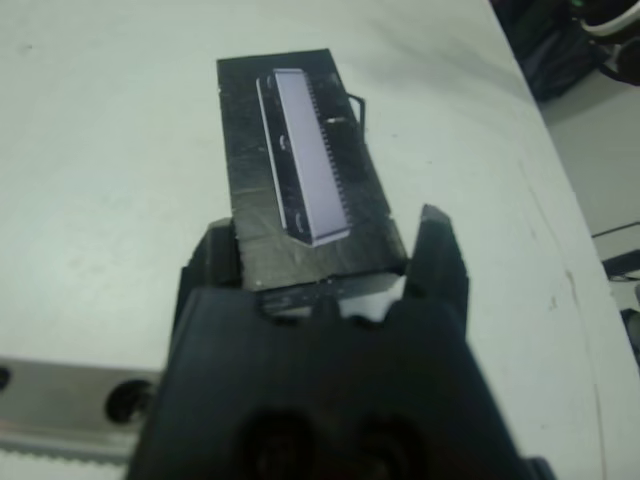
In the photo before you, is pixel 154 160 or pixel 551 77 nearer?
pixel 154 160

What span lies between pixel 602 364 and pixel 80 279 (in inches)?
10.67

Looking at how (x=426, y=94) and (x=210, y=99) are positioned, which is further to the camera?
(x=426, y=94)

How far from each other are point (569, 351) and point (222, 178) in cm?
21.4

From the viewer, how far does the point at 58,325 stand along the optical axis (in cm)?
10.3

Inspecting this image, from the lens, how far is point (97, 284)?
0.372 feet

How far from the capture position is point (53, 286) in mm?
109

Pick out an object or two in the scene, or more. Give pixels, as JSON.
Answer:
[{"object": "greyish strip", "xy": [305, 160]}]

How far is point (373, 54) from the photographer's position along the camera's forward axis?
0.859ft

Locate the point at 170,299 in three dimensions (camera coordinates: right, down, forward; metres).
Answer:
(-0.053, 0.023, 0.118)

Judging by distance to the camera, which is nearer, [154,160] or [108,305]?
[108,305]

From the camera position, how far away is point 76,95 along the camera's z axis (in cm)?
15.2

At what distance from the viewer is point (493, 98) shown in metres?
0.287

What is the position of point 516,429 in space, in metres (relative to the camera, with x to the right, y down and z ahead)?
(0.098, 0.086, 0.132)

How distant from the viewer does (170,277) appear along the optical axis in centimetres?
12.2

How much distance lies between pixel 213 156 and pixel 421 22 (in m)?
0.320

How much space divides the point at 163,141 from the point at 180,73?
0.058 meters

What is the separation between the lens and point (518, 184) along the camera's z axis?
0.227 meters
